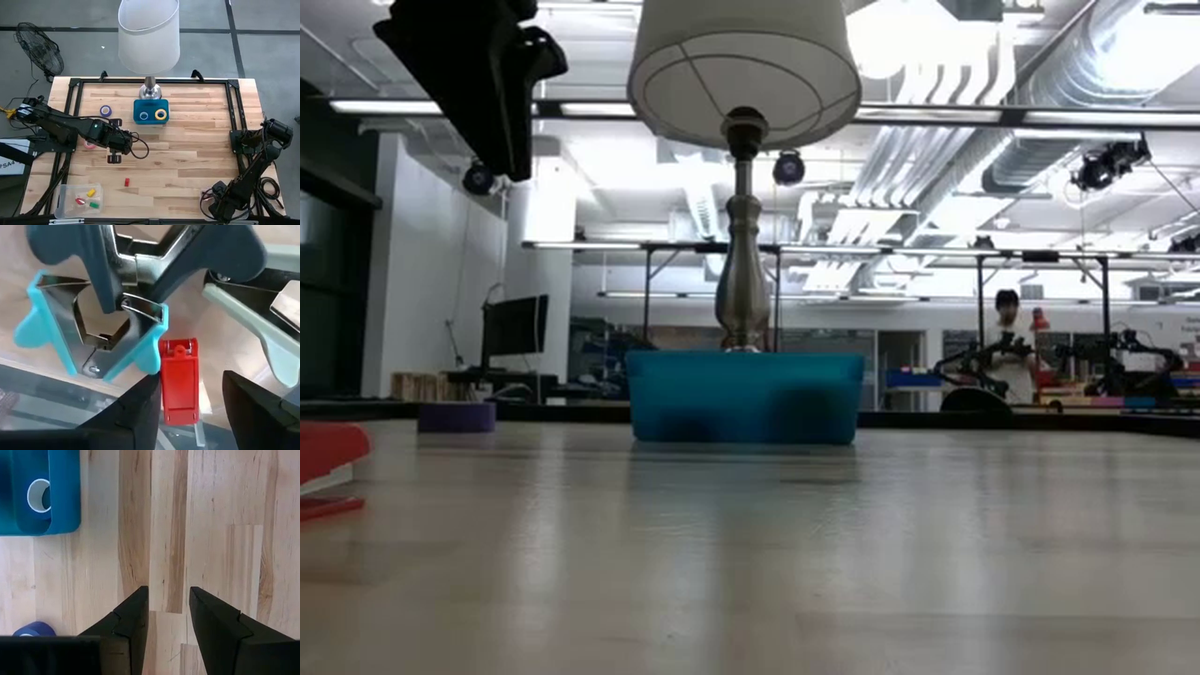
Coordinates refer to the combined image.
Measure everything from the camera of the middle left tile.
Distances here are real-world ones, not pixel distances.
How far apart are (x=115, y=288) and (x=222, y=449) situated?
0.141 meters

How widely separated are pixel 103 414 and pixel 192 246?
5.4 centimetres

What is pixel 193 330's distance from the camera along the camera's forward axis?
0.362 ft

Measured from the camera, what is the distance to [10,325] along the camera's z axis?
11.2cm

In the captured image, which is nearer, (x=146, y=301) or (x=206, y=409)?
(x=146, y=301)

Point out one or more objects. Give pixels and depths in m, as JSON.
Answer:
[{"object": "pale remover", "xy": [274, 333], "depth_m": 0.086}, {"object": "teal remover", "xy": [57, 333], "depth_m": 0.087}, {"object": "dark remover", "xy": [155, 249], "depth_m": 0.072}]

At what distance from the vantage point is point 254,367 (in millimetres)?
126

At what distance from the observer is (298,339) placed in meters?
0.086

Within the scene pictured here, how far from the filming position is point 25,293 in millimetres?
100

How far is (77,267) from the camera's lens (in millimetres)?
86

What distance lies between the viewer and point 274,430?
0.193ft

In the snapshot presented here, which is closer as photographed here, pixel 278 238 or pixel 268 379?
pixel 278 238

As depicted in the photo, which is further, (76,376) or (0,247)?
(76,376)

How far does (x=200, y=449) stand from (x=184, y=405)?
2.47 inches

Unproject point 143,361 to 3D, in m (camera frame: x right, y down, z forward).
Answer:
(-0.002, 0.010, 0.096)

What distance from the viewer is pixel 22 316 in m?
0.108

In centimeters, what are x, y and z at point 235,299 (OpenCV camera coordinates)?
(3.2, -1.4, 8.2)
